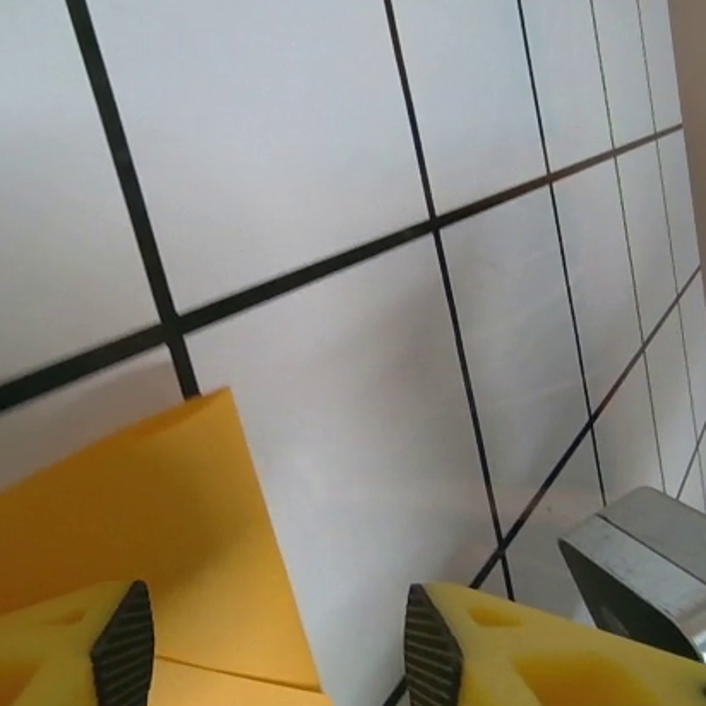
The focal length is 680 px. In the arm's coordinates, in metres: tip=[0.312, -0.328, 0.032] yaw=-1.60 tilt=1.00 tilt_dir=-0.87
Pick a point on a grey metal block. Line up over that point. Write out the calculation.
Grey metal block: at (682, 585)
Where the gripper would land: (168, 590)
Gap right in the image ≈ 0.066 m
Gap up in the image ≈ -0.001 m
Image right, in the arm's axes = (cos(yaw), sin(yaw)) = (cos(-1.60), sin(-1.60)) = (-0.029, -1.000)
Image up, in the arm's axes = (-sin(yaw), cos(yaw)) = (1.000, -0.029)
Move = gap right × image right + gap up × image up = 0.066 × (-0.029, -1.000) + (-0.001) × (1.000, -0.029) = (-0.003, -0.066) m
Target = tip + move = (0.312, -0.328) + (-0.003, -0.066) = (0.309, -0.394) m
Distance to move = √((-0.003)² + (-0.066)²) = 0.066 m
Already lined up (within 0.02 m)? 0.066 ≥ 0.02, so no
